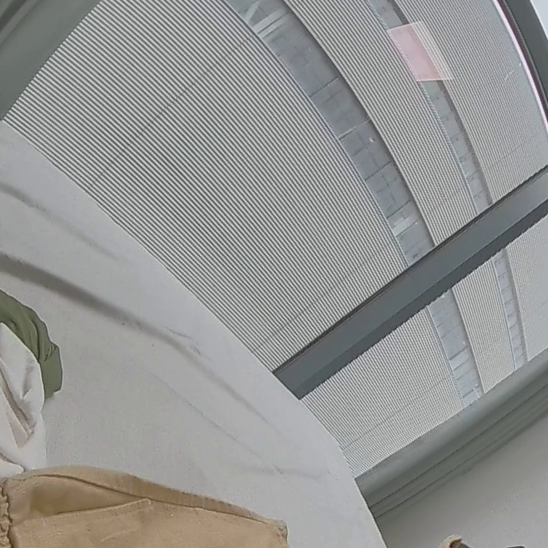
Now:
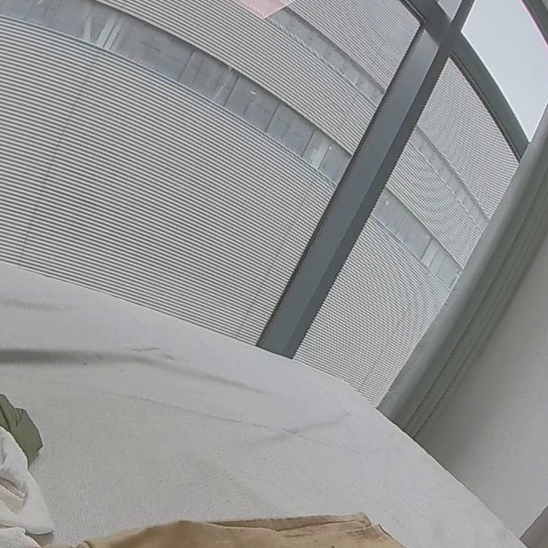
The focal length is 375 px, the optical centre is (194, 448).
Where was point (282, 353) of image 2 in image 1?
[292, 390]
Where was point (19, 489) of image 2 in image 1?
[29, 425]
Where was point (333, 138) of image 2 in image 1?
[423, 217]
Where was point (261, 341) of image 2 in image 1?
[278, 371]
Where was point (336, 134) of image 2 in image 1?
[428, 215]
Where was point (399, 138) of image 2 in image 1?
[485, 250]
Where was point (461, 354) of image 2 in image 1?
[448, 462]
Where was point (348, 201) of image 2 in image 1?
[413, 283]
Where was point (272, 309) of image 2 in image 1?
[300, 347]
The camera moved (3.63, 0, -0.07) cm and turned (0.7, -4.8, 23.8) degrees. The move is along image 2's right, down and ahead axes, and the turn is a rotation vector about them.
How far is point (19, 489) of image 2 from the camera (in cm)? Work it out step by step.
In image 1: (29, 425)
Lens distortion: too large to triangulate
Depth: about 25.3 cm
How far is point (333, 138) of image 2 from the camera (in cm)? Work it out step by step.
In image 1: (423, 217)
Lens distortion: too large to triangulate
Depth: about 107.8 cm
